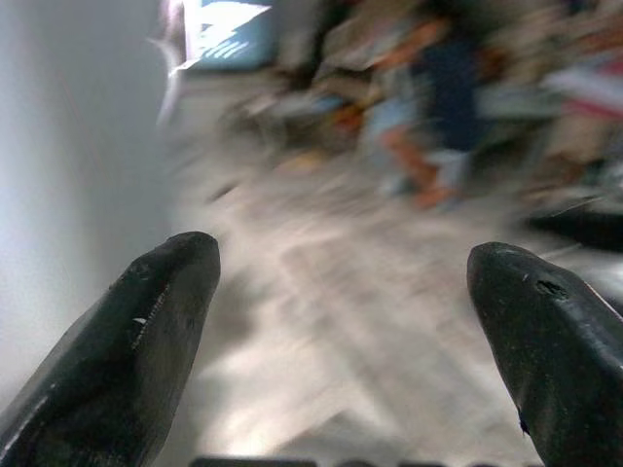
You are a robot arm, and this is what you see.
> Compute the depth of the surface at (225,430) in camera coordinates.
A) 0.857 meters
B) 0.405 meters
A) 0.857 meters
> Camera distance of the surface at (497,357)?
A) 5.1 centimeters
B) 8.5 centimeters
B) 8.5 centimeters
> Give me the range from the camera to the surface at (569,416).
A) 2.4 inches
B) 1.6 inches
A) 2.4 inches
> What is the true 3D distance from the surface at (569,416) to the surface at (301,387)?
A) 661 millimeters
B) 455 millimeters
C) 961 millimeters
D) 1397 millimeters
C) 961 millimeters
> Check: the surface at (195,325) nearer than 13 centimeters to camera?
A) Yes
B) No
A) Yes
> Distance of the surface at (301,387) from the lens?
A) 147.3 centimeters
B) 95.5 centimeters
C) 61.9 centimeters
B) 95.5 centimeters
